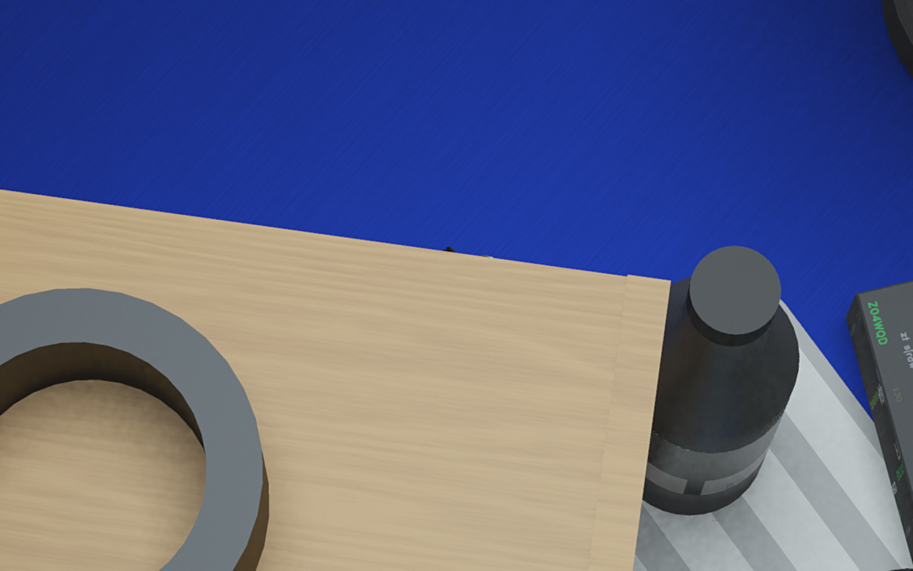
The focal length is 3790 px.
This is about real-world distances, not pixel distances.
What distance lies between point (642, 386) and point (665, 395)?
18.1cm

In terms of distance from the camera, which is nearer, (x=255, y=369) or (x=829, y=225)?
(x=255, y=369)

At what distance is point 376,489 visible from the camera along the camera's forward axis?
112.9 cm

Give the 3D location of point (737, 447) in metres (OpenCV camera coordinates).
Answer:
(0.100, 0.058, 1.347)

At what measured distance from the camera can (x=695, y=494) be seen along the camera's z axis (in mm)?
1420

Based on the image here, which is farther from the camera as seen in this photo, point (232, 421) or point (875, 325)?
point (875, 325)

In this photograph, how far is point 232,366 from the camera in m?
1.138

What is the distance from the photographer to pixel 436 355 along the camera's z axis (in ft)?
3.738

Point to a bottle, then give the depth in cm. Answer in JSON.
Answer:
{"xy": [719, 382], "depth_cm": 129.7}

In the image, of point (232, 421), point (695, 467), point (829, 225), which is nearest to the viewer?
point (232, 421)

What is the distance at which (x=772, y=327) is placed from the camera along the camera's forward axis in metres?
1.302

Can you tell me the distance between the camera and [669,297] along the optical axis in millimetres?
1322

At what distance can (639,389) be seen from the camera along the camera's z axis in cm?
113.7

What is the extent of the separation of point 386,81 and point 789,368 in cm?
25.6

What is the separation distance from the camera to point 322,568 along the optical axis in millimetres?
1123

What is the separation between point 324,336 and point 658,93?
1.290 feet

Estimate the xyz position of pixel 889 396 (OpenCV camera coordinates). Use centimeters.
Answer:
(16.4, 4.2, 143.3)

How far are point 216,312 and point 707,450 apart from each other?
0.864 ft
